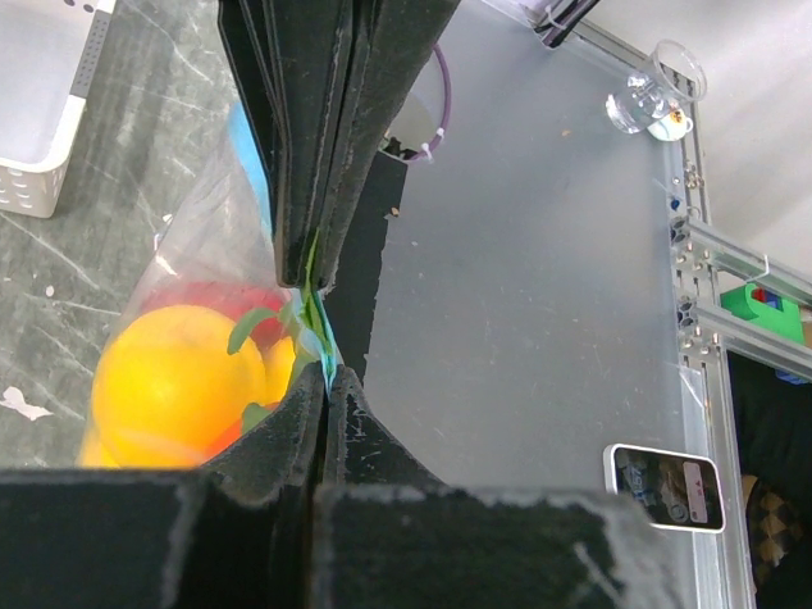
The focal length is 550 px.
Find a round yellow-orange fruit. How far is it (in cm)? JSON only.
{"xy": [174, 387], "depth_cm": 22.3}
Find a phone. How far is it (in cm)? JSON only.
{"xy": [667, 480], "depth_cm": 56.0}
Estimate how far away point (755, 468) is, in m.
0.85
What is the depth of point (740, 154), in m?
1.25
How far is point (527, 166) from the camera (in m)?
0.65
